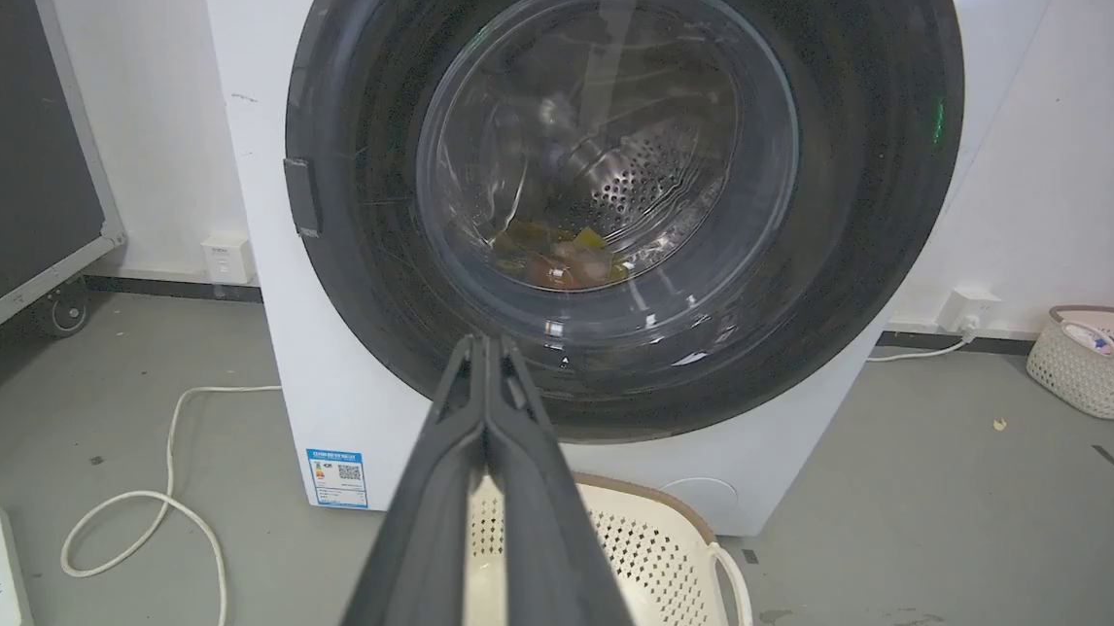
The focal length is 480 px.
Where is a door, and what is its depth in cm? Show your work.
Position in the image: (855, 226)
Edges: (293, 211), (939, 211)
Apparent size = 939 - 293 = 646 px
True size ≈ 49.0 cm
Distance = focal length × true size / apparent size = 480 × 49.0 / 646 = 36.4 cm
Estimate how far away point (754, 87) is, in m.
0.362
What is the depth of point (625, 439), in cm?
48.1
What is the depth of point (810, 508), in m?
0.714
